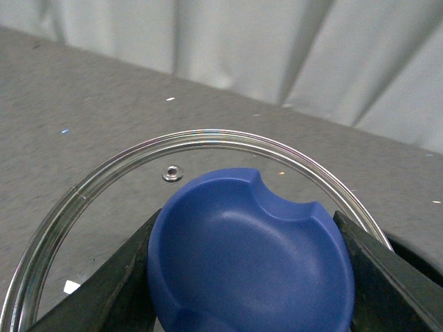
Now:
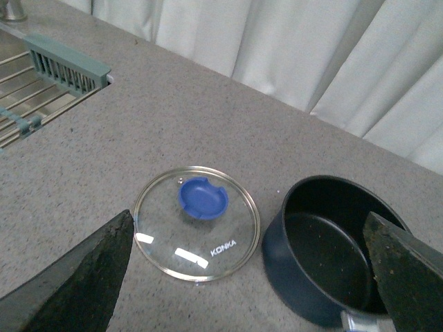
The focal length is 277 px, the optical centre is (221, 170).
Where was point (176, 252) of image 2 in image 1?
out of view
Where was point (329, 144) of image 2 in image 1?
[315, 146]
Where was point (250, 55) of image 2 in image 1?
[192, 41]
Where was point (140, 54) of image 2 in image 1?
[41, 62]
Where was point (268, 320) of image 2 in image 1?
out of view
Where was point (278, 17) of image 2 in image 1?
out of view
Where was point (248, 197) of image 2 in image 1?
hidden
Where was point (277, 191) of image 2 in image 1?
hidden
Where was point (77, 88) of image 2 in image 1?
out of view
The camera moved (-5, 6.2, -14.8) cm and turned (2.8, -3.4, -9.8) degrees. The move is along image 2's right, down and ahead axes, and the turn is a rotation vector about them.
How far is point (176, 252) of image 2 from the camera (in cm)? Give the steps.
Same point in image 1: out of view, so can't triangulate
Depth ~ 33.4 cm
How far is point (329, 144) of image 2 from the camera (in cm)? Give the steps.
Same point in image 1: (315, 146)
Lens distortion: small
Corrected for the turn = (315, 146) rotated by (-2.8, 3.4, 9.8) degrees = (335, 177)
Parallax in y = 177 - 144 = 33 px
Pixels from centre = 177 - 170 = 7 px
Depth = (focal length * move down - pixels from centre * move ahead) / parallax = (277 * 6.2 - 7 * (-14.8)) / 33 = (1717.4 - (-103.6)) / 33 = 1821 / 33 = 55.2 cm
